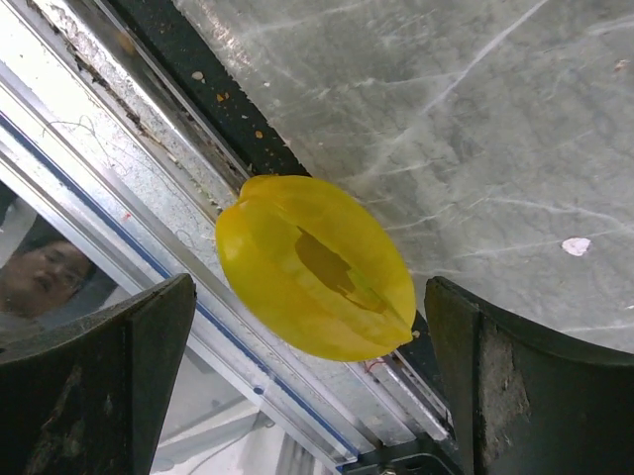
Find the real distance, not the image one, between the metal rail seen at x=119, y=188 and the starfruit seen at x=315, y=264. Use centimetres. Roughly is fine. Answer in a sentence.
The Euclidean distance from the metal rail seen at x=119, y=188 to the starfruit seen at x=315, y=264 measures 10 centimetres.

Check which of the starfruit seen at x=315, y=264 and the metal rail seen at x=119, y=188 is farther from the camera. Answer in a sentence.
Measured from the camera, the farther of the starfruit seen at x=315, y=264 and the metal rail seen at x=119, y=188 is the metal rail.

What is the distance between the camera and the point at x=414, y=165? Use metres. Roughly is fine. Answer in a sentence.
The point at x=414, y=165 appears at a camera distance of 0.15 metres.

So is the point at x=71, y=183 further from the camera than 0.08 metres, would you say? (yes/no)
yes

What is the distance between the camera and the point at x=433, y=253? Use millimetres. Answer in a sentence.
The range from the camera to the point at x=433, y=253 is 169 millimetres.

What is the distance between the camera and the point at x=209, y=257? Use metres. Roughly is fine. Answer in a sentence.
From where the picture was taken, the point at x=209, y=257 is about 0.19 metres away.

